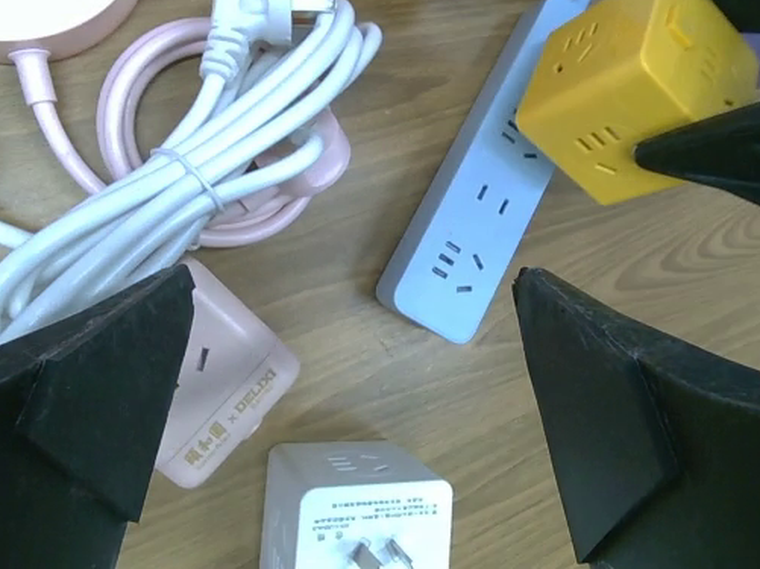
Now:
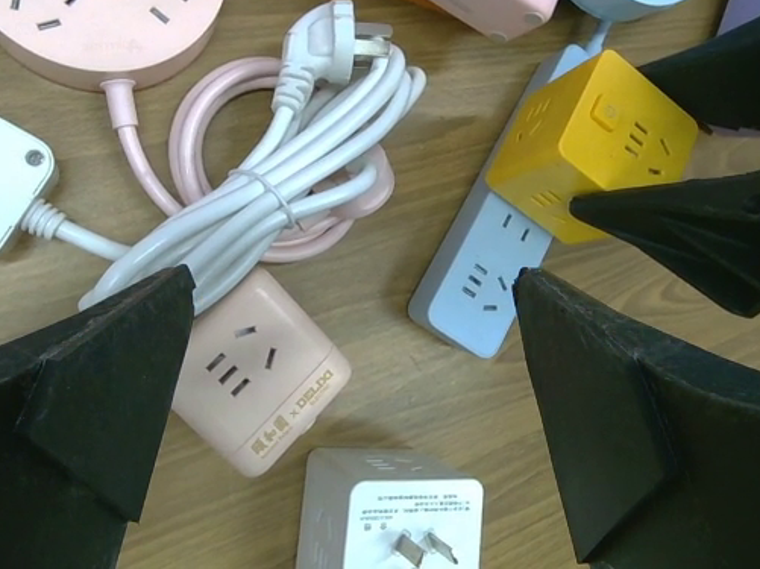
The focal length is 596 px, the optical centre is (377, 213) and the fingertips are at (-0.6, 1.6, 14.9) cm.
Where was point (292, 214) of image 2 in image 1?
[219, 197]
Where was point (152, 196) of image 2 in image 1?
[77, 179]
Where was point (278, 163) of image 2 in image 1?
[205, 138]
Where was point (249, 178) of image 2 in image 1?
[169, 158]
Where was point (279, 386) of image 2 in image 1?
[214, 389]
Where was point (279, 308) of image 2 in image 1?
[212, 302]
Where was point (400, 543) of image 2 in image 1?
[357, 553]
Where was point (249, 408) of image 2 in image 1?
[180, 415]
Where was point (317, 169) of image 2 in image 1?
[249, 143]
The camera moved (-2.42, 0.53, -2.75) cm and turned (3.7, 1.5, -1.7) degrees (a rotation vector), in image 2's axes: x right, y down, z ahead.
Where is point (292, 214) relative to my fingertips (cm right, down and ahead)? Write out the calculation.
Same point in image 1: (219, 197)
Lens distortion: small
Corrected for the turn = (219, 197) rotated by (-3.7, -1.5, 1.7) degrees = (202, 231)
Shift in x = 202 - 292 = -90 px
Pixels from centre = 202 - 377 = -175 px
Depth = (focal length · move right - pixels from centre · move ahead) / shift = (596 · (-2.42) - (-175) · (-2.75)) / (-90) = (-1442.32 - 481.25) / (-90) = -1923.57 / (-90) = 21.4 cm
Right of the camera = (x - centre x) · depth / focal length = (292 - 377) · 21.4 / 596 = -3.1 cm
Down from the camera = (y - centre y) · depth / focal length = (214 - 213) · 21.4 / 596 = 0.0 cm
From the fingertips = (right, down, depth) - fingertips = (-3.1, 0.0, 21.4) - (-0.6, 1.6, 14.9) = (-2.5, -1.6, 6.5) cm
Between the fingers? no
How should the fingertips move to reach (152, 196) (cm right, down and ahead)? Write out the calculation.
Same point in image 1: (77, 179)
Lens distortion: small
Corrected for the turn = (77, 179) rotated by (-3.7, -1.5, 1.7) degrees = (58, 208)
Shift in x = 58 - 152 = -94 px
Pixels from centre = 58 - 377 = -319 px
Depth = (focal length · move right - pixels from centre · move ahead) / shift = (596 · (-2.42) - (-319) · (-2.75)) / (-94) = (-1442.32 - 877.25) / (-94) = -2319.57 / (-94) = 24.7 cm
Right of the camera = (x - centre x) · depth / focal length = (152 - 377) · 24.7 / 596 = -9.3 cm
Down from the camera = (y - centre y) · depth / focal length = (196 - 213) · 24.7 / 596 = -0.7 cm
From the fingertips = (right, down, depth) - fingertips = (-9.3, -0.7, 24.7) - (-0.6, 1.6, 14.9) = (-8.7, -2.3, 9.8) cm
Between the fingers? no
